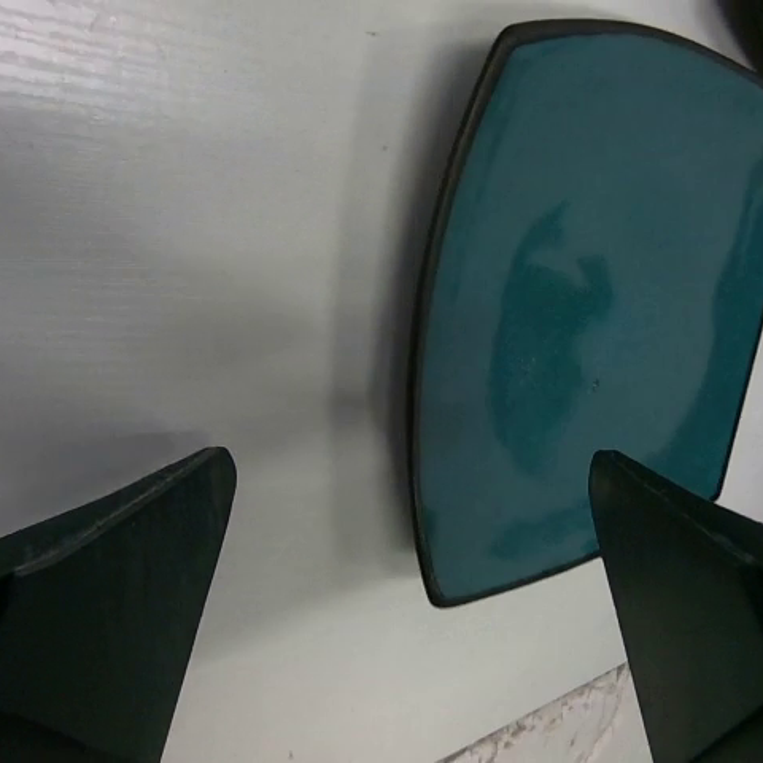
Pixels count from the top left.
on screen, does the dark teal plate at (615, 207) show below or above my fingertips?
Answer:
above
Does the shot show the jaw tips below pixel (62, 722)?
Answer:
no
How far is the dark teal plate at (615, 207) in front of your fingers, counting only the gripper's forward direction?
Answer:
around 88 millimeters
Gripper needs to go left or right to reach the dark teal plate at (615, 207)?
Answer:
right
